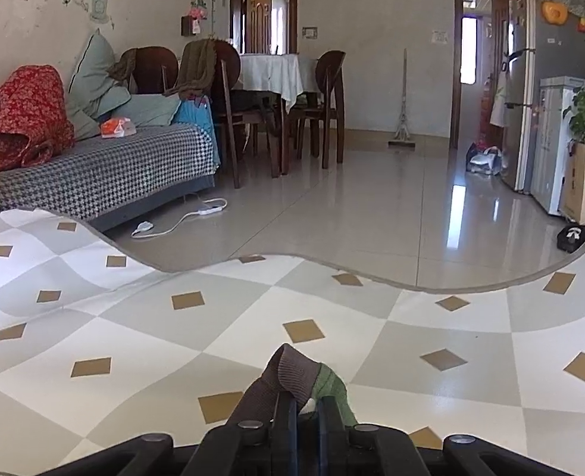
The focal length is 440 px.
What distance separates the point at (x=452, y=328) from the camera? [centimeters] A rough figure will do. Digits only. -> 56
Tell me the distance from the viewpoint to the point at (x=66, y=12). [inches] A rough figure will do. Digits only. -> 77
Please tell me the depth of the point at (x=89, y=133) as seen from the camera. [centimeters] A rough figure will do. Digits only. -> 187
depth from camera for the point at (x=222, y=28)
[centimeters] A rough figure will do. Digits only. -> 372
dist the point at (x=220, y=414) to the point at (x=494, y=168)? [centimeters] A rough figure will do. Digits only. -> 337
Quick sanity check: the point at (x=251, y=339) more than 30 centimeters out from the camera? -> yes
